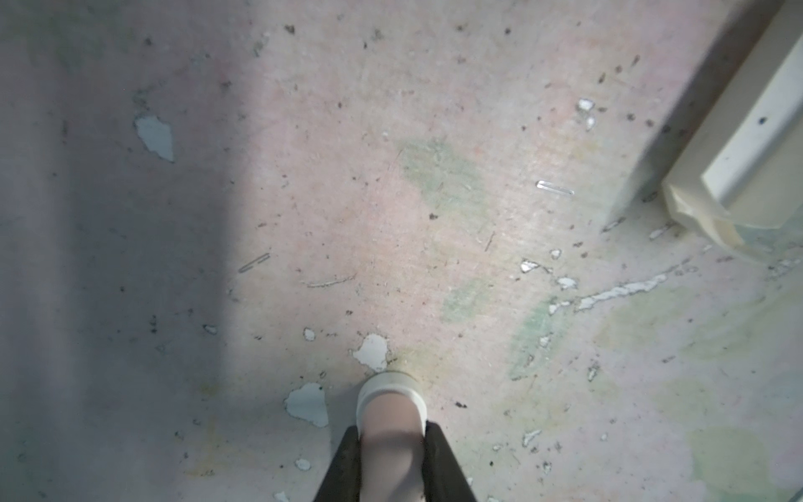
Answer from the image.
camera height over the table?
Around 8.5 cm
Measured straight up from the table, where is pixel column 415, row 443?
Around 2.1 cm
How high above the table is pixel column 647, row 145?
Around 0.0 cm
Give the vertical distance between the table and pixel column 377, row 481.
Around 2.8 cm
